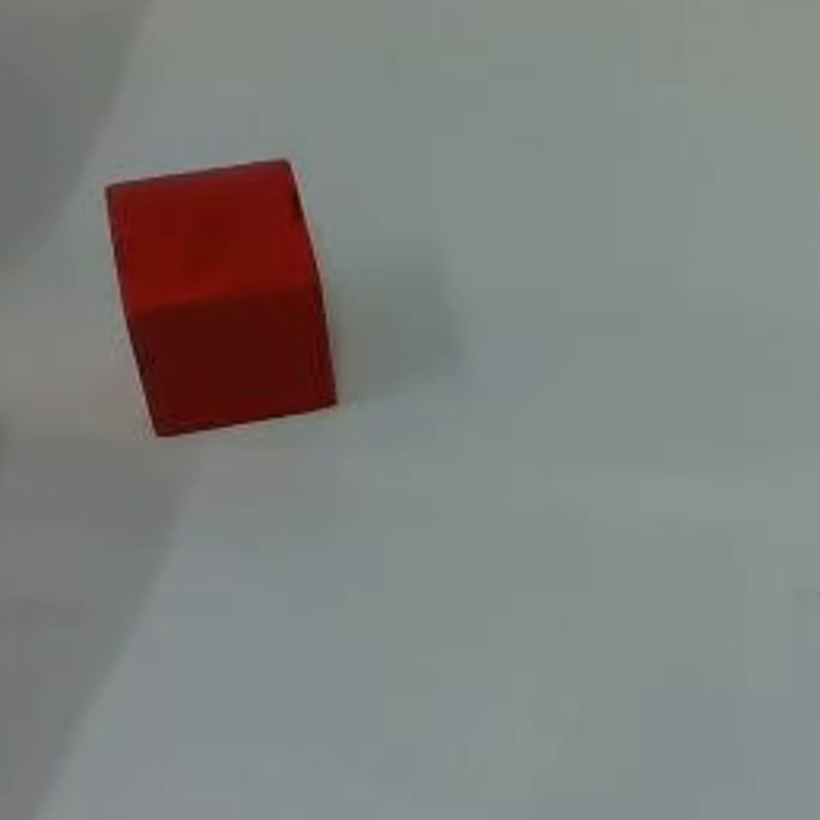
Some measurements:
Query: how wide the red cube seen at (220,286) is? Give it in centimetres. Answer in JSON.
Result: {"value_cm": 4.8}
